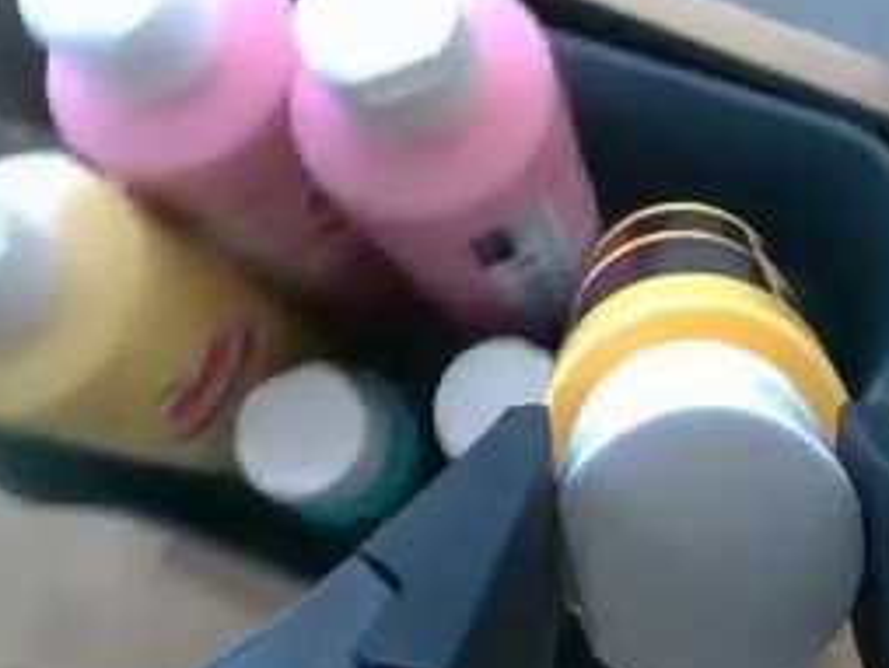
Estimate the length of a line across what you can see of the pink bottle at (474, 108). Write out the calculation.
Actual size ≈ 4.8 cm
Endpoints: (358, 225), (544, 40)
Size in the image = √((544 - 358)² + (225 - 40)²) = 262 px
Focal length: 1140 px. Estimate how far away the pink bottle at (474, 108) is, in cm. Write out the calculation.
Depth = focal length · actual size / size in the image = 1140 · 4.8 / 262 = 20.9 cm
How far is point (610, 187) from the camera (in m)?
0.30
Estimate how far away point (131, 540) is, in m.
0.33
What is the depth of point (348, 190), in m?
0.20
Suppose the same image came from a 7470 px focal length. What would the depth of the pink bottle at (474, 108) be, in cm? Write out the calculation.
Depth = focal length · actual size / size in the image = 7470 · 4.8 / 262 = 136.9 cm
